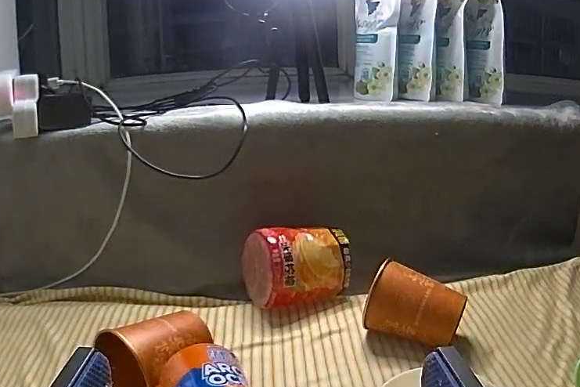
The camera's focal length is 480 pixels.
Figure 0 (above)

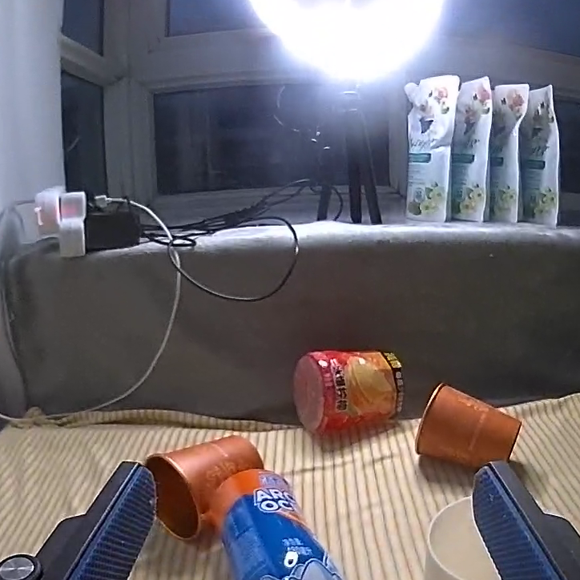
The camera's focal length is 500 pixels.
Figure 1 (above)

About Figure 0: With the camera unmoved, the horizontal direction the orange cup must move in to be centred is left.
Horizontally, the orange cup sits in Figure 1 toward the right.
